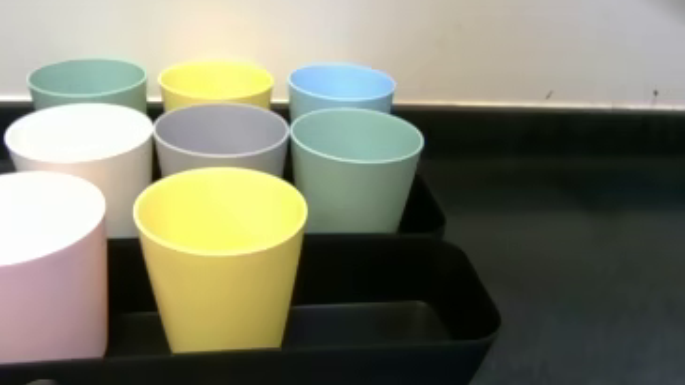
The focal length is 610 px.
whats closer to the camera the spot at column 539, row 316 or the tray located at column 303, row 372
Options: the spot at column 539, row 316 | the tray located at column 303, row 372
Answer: the tray located at column 303, row 372
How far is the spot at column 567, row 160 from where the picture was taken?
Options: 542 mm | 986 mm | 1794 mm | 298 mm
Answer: 542 mm
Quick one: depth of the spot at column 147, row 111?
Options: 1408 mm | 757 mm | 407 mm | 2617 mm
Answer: 407 mm
